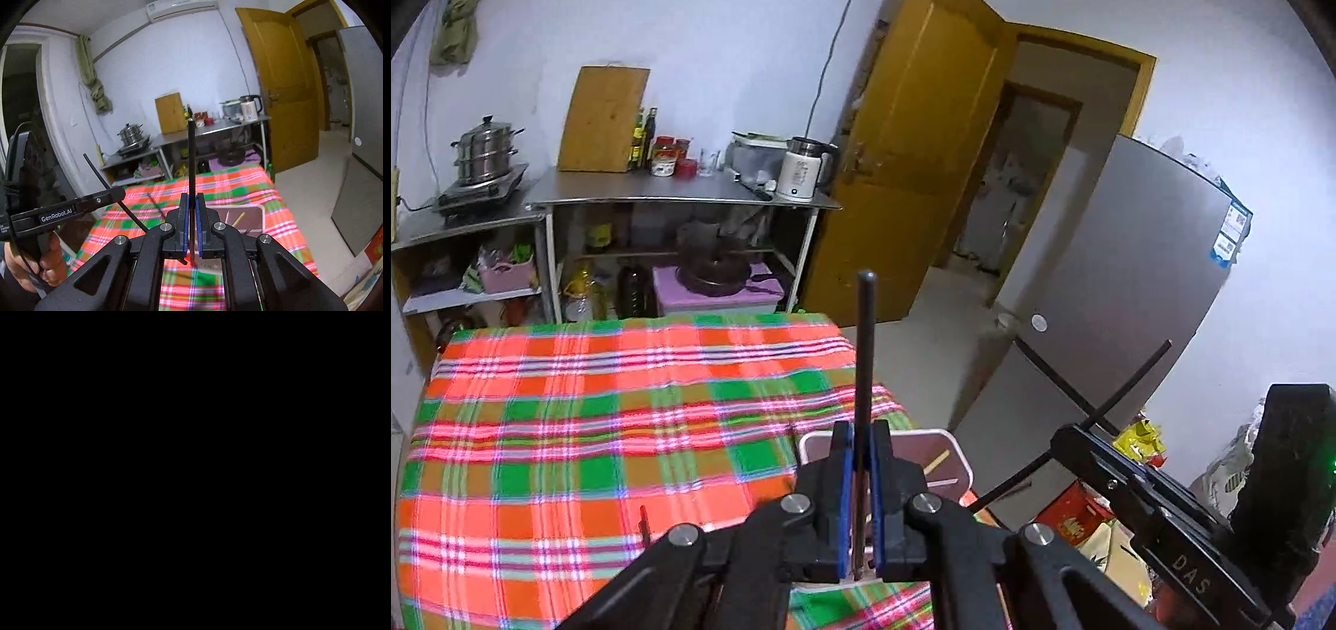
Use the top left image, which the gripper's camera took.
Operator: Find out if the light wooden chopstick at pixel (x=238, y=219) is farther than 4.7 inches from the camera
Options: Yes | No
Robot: Yes
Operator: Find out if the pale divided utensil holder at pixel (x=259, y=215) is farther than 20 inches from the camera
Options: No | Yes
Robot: No
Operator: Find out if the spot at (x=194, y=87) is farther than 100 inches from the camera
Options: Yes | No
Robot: No
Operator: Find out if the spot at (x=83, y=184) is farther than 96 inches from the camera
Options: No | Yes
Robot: No
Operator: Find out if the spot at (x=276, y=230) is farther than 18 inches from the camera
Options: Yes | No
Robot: No
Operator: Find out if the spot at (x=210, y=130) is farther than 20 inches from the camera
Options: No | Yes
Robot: Yes
